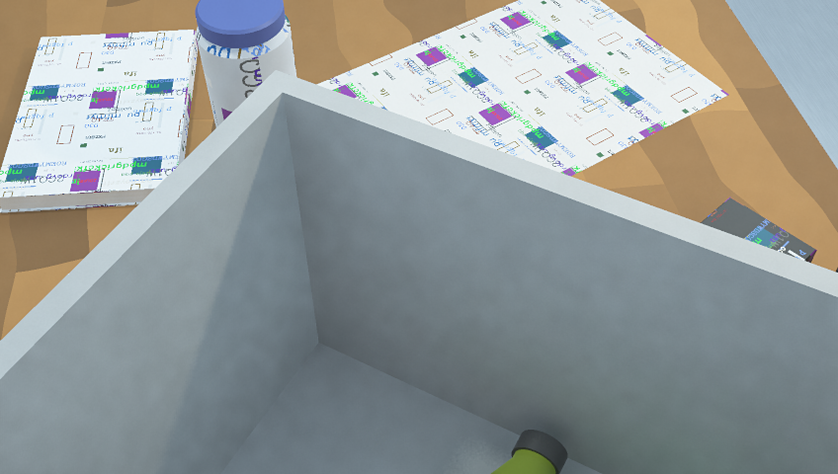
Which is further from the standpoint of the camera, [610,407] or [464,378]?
[464,378]

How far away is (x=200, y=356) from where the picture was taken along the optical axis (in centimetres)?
50.1

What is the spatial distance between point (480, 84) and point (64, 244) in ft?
1.193

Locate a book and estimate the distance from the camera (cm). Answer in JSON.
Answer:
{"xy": [100, 120], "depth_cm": 76.9}

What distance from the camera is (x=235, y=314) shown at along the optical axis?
52.0cm

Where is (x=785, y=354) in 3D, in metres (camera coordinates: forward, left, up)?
(0.428, -0.165, -0.053)

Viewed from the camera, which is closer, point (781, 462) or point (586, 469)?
point (781, 462)

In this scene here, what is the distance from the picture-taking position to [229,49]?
0.647 metres

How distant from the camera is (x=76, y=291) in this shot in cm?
39.4

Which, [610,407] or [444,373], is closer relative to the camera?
[610,407]

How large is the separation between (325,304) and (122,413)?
175 millimetres

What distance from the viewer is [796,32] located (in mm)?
1881

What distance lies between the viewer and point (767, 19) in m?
1.909

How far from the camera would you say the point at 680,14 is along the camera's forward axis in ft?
2.917

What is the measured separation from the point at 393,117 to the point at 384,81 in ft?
1.211

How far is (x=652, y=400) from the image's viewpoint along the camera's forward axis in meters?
0.501

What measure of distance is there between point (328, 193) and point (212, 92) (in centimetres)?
20.9

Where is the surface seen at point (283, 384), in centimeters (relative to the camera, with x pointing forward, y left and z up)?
(61.3, 8.7, -9.5)
